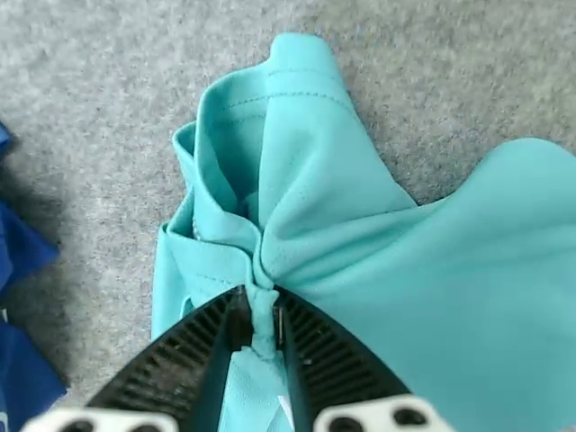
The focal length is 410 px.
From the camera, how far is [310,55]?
128 millimetres

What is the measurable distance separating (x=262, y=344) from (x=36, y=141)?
0.121m

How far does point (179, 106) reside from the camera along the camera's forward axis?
0.518 ft

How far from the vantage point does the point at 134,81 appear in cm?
15.5

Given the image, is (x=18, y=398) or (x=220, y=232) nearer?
(x=220, y=232)

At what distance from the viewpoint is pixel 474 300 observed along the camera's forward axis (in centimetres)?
14.6

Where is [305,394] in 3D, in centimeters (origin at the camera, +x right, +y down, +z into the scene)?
(0.6, 3.7, 8.4)

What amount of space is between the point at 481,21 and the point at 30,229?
0.622 feet

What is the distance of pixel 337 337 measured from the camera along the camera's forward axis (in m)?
0.101

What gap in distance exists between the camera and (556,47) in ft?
0.488

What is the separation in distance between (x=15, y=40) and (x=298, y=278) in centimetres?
13.3

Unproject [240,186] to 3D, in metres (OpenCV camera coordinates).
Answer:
(-0.013, -0.009, 0.143)

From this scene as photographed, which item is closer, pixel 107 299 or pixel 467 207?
pixel 467 207

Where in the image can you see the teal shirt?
(404,270)

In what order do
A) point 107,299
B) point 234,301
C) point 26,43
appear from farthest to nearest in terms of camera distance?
point 107,299 > point 26,43 > point 234,301

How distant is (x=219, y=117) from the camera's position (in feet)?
0.436

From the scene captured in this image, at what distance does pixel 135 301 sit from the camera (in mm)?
195

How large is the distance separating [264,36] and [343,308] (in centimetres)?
10.0

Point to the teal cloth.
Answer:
(333,189)
